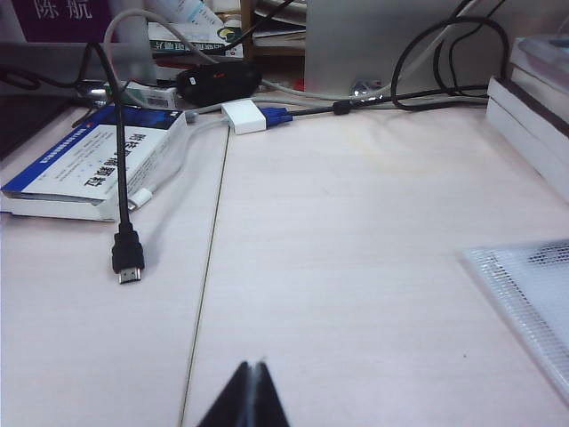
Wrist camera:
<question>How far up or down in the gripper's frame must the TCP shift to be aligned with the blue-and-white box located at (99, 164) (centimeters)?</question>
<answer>The gripper should go 5 cm down.</answer>
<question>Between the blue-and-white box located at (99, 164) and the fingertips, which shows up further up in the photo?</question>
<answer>The blue-and-white box located at (99, 164) is further up in the photo.</answer>
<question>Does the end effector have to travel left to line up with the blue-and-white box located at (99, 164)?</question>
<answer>yes</answer>
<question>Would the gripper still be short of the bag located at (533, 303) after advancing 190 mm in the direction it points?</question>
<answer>no</answer>
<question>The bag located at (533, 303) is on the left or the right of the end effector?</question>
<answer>The bag located at (533, 303)? right.</answer>
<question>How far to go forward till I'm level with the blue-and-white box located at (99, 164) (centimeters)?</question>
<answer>Roughly 27 cm ahead of the tips.</answer>
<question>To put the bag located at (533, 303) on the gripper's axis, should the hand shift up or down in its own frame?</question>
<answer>You'd move down.</answer>
